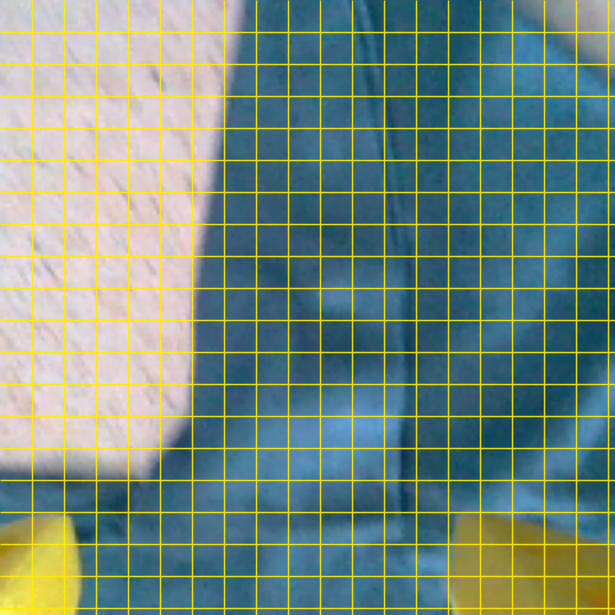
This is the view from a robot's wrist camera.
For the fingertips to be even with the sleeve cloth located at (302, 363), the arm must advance 3 inches.
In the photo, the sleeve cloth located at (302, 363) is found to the right of the gripper.
